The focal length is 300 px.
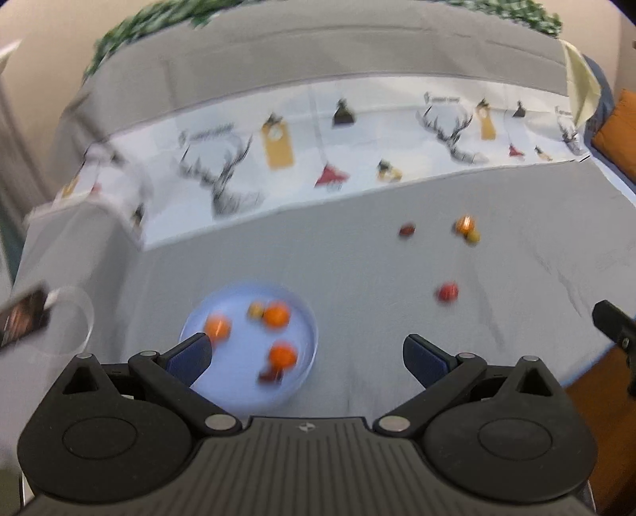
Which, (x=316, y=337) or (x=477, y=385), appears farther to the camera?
(x=316, y=337)

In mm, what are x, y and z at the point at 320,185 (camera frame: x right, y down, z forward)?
(24, -180, 660)

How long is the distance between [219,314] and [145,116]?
0.49 m

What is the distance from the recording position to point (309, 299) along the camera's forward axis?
46.1cm

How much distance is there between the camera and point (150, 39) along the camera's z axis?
467 mm

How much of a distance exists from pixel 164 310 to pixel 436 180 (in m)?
0.65

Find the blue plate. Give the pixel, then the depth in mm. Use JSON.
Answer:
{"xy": [306, 330], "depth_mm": 408}

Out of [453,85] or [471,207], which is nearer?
[471,207]

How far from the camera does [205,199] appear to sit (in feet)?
2.10

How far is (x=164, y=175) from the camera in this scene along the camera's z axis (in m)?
0.60

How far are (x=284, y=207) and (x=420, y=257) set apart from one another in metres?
0.30

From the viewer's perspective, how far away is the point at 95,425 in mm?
47

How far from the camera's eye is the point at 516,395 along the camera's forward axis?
0.06 metres

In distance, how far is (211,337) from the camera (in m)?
0.40

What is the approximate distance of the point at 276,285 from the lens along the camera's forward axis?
48.8 centimetres

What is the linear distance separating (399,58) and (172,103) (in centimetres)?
56.1

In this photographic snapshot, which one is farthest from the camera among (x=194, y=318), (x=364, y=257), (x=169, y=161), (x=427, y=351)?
(x=169, y=161)

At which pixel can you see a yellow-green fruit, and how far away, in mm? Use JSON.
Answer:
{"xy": [473, 237], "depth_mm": 499}

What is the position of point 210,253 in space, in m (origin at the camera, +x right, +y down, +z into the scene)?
(-0.193, -0.020, 0.553)
